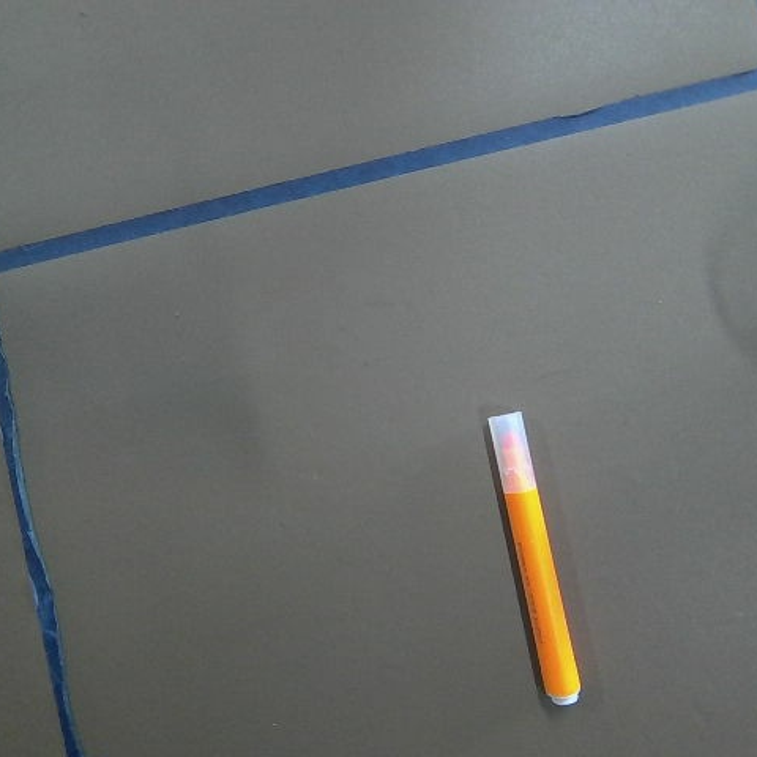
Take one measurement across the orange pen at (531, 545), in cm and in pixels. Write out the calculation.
Real size ≈ 13.2 cm
Edge pixels: (503, 414), (566, 704)
Size in pixels = sqrt((566 - 503)^2 + (704 - 414)^2) = 297 px
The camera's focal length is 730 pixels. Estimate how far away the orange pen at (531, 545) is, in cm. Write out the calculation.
Distance from the camera = focal length * real size / size in pixels = 730 * 13.2 / 297 = 32.4 cm
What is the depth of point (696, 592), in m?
0.34
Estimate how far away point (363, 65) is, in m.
0.35
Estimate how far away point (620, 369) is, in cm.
34.4
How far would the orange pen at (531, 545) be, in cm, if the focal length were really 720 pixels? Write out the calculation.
Distance from the camera = focal length * real size / size in pixels = 720 * 13.2 / 297 = 32.0 cm
